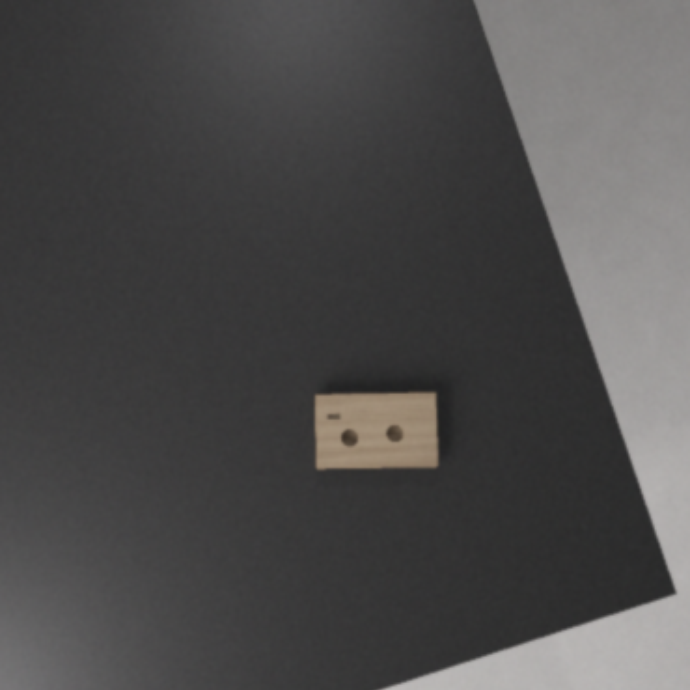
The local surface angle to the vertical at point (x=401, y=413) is 90°.
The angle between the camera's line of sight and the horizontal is 84°.
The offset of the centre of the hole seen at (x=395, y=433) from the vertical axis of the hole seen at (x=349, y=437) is 3.6 cm.
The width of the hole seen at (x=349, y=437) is 1.4 cm.
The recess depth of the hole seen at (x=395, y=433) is 1.0 cm.
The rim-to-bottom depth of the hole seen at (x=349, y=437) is 1.1 cm.
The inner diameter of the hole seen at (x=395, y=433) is 1.4 cm.
